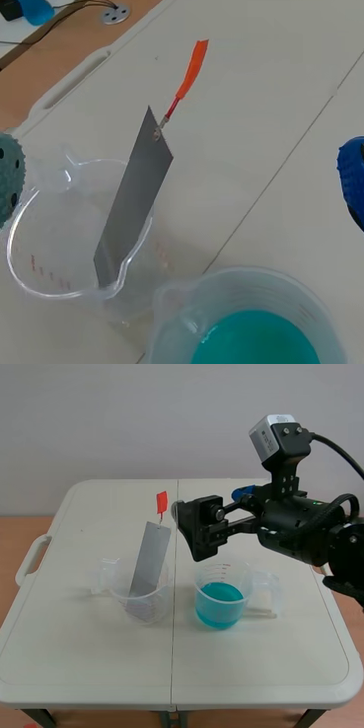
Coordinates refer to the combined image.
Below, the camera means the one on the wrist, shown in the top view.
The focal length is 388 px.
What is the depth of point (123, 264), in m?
0.221
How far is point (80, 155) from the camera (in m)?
0.384
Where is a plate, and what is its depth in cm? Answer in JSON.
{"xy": [133, 194], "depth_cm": 23.2}
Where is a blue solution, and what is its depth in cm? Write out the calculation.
Pixel: (253, 348)
Edge pixels: (198, 344), (311, 344)
Span in pixels = 311 − 198 = 113 px
True span ≈ 6.7 cm
Distance = focal length × true span ÷ span in pixels = 388 × 6.7 ÷ 113 = 23.0 cm
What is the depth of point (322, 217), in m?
0.301
